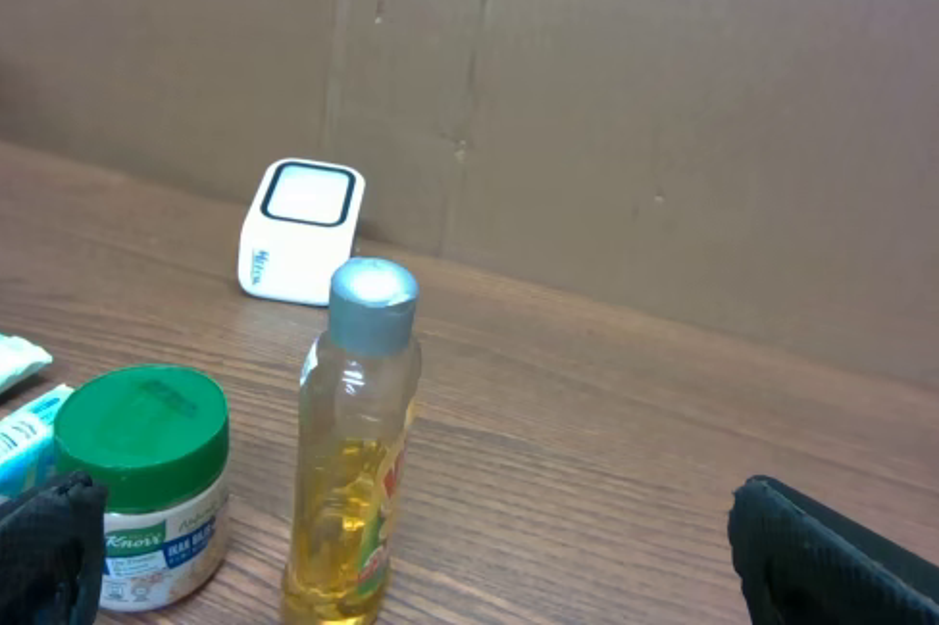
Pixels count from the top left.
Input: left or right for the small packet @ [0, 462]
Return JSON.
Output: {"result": "left"}
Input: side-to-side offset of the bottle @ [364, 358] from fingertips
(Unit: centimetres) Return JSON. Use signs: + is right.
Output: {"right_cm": -2.4}
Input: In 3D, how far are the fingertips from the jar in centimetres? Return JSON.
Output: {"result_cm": 19.3}
